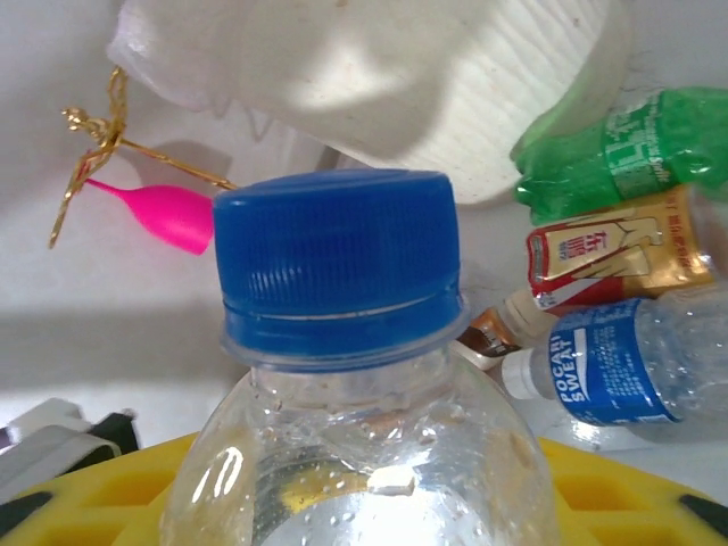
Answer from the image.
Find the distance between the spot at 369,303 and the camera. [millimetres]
65 millimetres

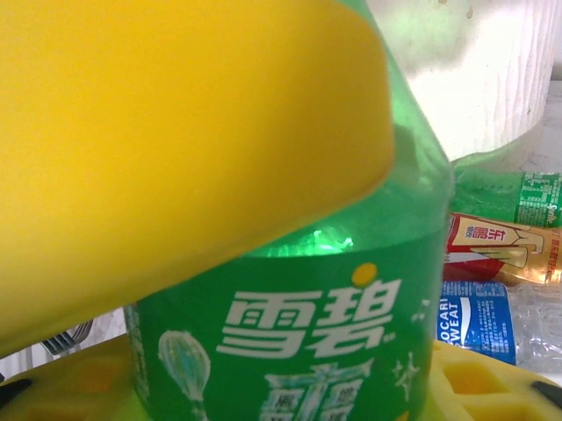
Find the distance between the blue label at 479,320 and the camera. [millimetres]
234 millimetres

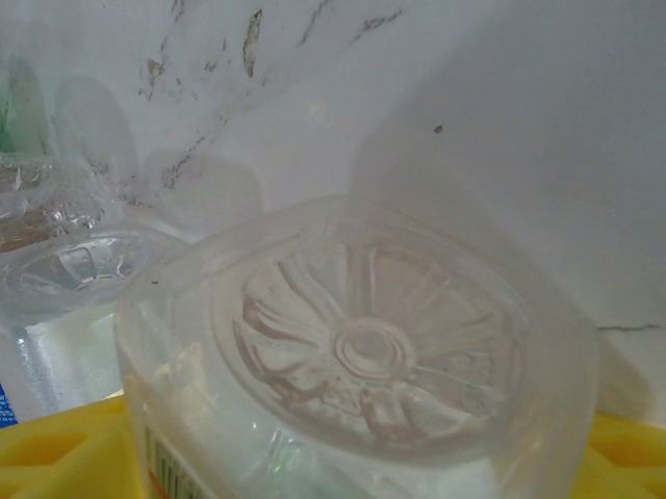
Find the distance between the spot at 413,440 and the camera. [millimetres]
79 millimetres

